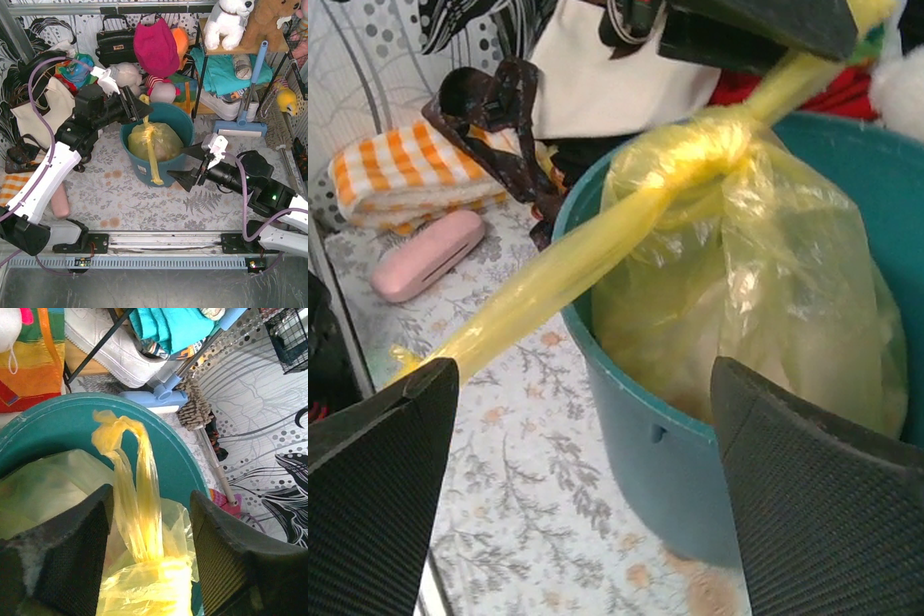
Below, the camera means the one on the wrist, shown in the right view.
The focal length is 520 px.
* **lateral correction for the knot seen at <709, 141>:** Right.
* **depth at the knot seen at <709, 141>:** 219 millimeters.
